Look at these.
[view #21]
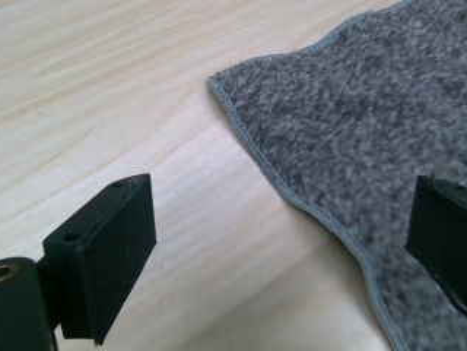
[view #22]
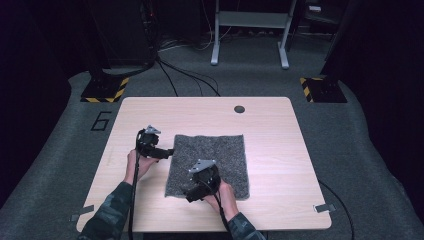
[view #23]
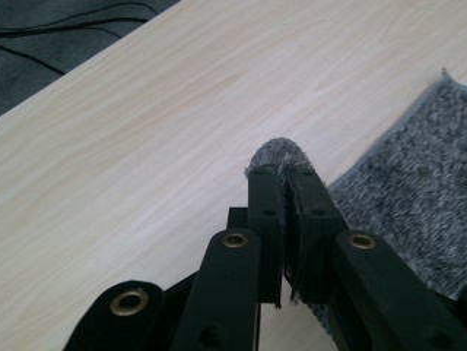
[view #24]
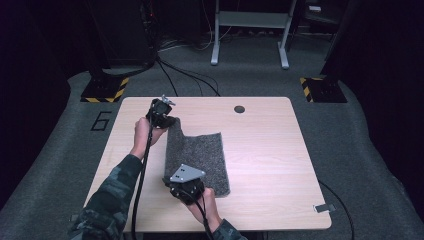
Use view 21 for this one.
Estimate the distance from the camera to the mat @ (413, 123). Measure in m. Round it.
~0.17m
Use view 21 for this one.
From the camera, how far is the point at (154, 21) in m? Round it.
~0.19m
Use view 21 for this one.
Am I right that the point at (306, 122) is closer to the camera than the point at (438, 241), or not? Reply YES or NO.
NO
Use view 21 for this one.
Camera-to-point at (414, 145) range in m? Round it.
~0.16m
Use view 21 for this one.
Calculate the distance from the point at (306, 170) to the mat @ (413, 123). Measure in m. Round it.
~0.07m
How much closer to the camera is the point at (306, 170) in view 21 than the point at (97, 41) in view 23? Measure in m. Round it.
1.07m
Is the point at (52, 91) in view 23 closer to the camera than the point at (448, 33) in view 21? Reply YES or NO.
NO
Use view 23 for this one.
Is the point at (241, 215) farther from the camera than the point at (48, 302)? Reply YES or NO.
NO
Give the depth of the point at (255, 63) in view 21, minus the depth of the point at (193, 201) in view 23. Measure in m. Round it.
-0.06m
